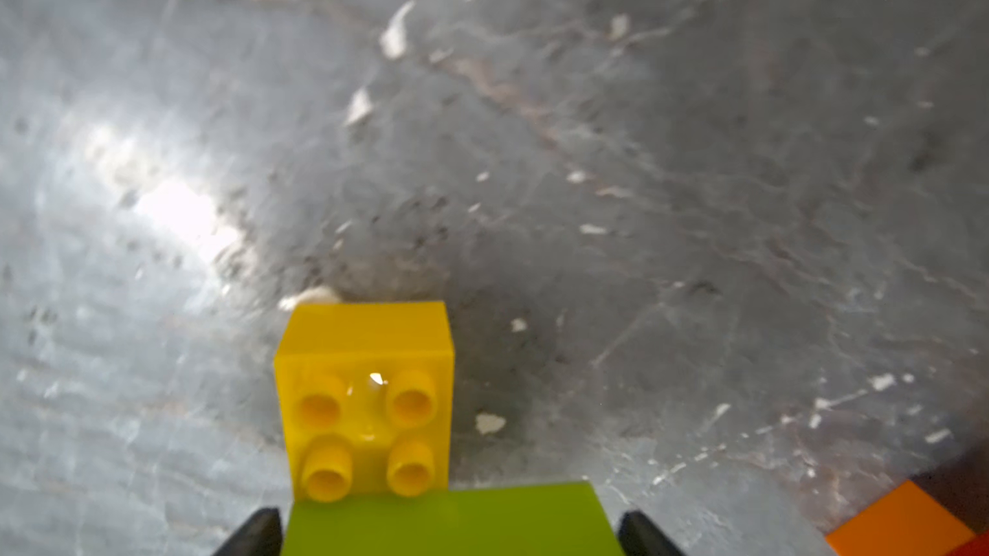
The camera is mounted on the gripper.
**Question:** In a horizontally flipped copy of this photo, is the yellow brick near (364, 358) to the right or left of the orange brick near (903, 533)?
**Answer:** right

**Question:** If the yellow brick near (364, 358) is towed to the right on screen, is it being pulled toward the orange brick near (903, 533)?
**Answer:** yes

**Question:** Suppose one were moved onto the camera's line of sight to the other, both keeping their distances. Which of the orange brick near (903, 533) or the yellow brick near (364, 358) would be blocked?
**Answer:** the orange brick

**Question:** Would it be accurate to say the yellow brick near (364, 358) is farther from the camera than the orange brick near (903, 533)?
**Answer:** no

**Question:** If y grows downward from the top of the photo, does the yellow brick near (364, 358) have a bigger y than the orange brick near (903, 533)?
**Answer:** no

